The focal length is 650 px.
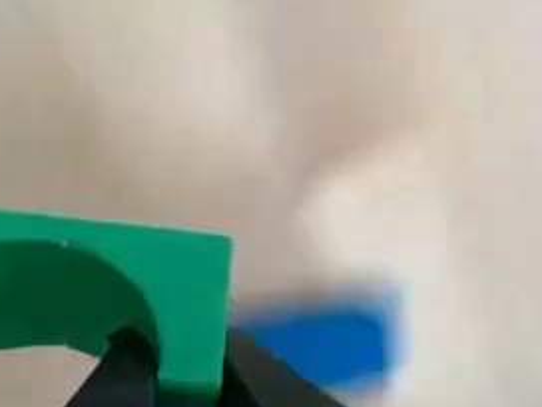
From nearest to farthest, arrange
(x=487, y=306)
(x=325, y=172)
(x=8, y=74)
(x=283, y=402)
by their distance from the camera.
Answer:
(x=283, y=402)
(x=8, y=74)
(x=325, y=172)
(x=487, y=306)

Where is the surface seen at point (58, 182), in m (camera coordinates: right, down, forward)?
(-0.058, -0.006, 0.170)

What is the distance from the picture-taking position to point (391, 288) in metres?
0.204

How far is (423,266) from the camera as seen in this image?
20.6 cm

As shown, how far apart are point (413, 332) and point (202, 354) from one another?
0.135 m

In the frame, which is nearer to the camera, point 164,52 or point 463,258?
point 164,52

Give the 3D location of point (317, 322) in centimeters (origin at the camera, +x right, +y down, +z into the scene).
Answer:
(1.3, 3.5, 19.5)

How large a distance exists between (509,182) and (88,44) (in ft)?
0.421

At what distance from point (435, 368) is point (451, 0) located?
108mm

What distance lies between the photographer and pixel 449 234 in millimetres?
206

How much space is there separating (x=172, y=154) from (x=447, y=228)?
0.085 meters

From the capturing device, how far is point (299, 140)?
188 mm

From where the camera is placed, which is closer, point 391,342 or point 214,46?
point 214,46

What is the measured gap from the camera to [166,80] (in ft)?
0.574

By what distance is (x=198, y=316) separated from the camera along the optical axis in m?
0.089

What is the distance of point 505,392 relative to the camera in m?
0.221

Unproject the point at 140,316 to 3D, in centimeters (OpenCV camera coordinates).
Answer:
(-1.9, 1.7, 9.2)

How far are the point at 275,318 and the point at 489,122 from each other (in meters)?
0.082

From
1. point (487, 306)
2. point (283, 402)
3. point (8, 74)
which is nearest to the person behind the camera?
point (283, 402)

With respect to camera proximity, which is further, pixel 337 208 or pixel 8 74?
pixel 337 208

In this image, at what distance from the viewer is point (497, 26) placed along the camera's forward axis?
20.0 centimetres

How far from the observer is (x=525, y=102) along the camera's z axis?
0.676 ft

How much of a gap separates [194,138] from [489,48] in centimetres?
8.6
